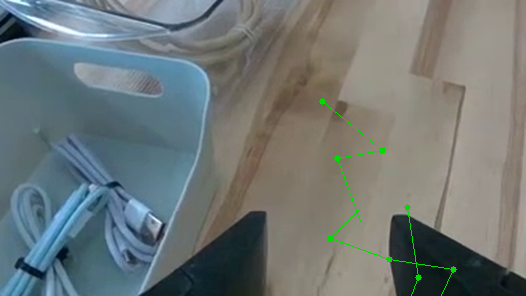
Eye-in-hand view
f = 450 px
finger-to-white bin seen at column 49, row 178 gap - 24.5 centimetres.
